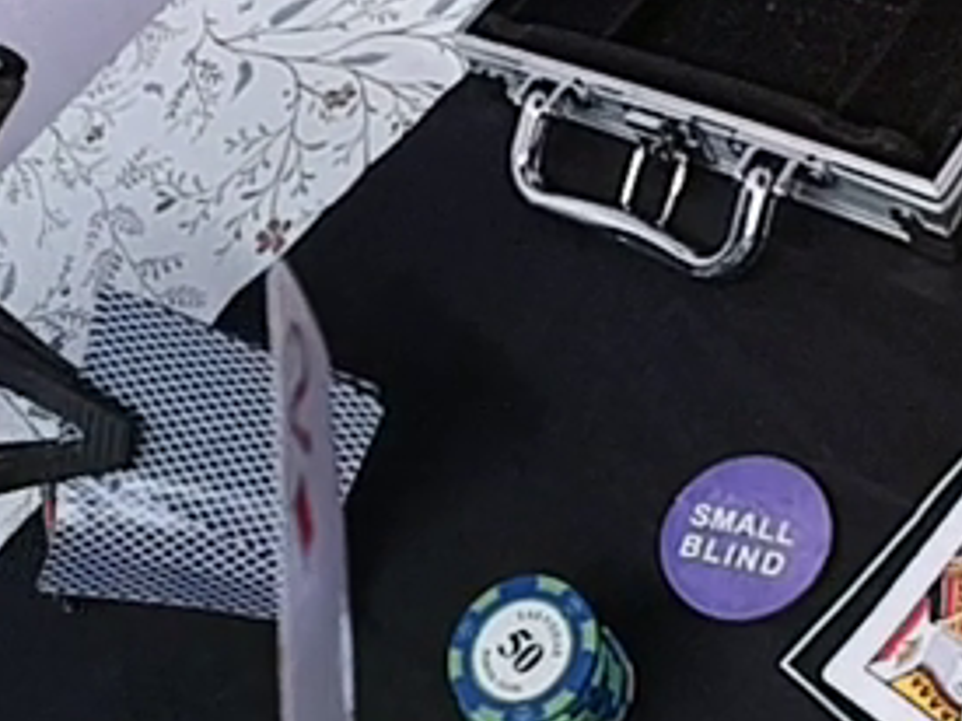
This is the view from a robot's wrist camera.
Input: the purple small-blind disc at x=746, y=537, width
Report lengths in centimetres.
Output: 4.7 cm
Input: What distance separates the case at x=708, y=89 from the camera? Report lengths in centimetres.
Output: 33.1 cm
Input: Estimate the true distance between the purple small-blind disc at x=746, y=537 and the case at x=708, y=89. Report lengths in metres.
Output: 0.136 m
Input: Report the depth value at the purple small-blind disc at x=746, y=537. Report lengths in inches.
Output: 11.8 in
